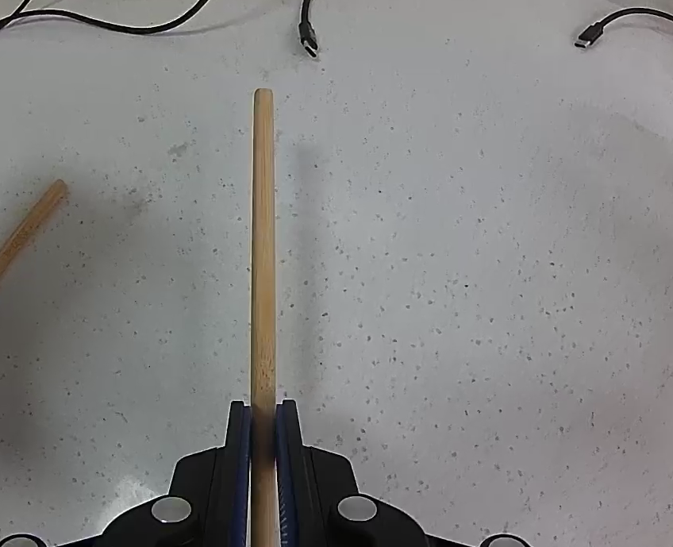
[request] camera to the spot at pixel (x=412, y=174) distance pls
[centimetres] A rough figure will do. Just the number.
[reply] 20
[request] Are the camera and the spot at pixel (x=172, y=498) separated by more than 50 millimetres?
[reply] yes
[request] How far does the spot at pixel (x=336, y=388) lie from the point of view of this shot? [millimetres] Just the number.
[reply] 158
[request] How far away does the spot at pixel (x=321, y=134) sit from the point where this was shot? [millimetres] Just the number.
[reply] 207
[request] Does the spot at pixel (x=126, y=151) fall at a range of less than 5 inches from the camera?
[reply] no
